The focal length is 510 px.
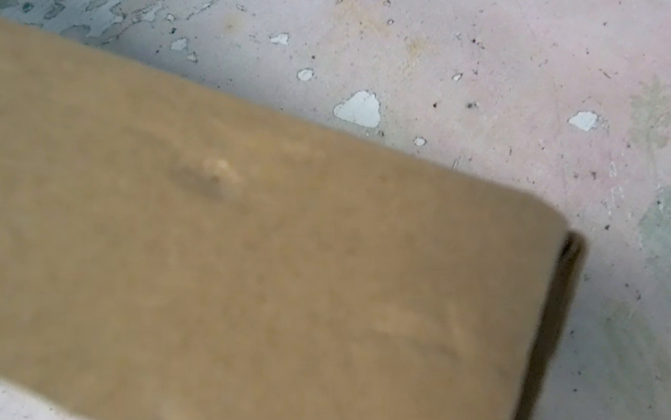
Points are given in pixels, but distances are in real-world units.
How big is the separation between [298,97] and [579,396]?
17.2 cm

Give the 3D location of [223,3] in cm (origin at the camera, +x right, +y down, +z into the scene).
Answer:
(-5.1, -9.3, 28.0)

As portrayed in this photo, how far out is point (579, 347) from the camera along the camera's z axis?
7.17 inches

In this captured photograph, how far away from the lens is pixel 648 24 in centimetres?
23.7

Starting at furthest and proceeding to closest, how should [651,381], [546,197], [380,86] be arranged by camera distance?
[380,86]
[546,197]
[651,381]

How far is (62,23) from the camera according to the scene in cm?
29.0

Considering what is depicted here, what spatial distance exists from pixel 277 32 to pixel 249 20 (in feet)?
0.05

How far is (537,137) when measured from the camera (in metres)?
0.22

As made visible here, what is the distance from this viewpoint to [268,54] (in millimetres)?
263

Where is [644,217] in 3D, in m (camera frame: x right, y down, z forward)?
(0.130, 0.002, 0.198)

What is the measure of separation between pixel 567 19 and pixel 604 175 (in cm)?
7.9

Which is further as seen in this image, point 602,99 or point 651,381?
point 602,99

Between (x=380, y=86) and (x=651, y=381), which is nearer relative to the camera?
(x=651, y=381)

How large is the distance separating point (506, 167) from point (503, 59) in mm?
53

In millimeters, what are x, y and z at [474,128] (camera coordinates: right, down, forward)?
(64, -33, 229)

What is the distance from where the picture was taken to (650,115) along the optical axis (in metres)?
0.22

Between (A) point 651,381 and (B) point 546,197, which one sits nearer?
(A) point 651,381

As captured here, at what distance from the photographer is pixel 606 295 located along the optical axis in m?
0.19

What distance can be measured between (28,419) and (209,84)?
15.2 centimetres

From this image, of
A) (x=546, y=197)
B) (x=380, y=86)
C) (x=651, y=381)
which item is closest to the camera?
(x=651, y=381)

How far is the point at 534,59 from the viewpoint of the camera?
0.24 m

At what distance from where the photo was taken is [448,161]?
0.734ft

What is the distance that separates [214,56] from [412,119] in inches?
3.96
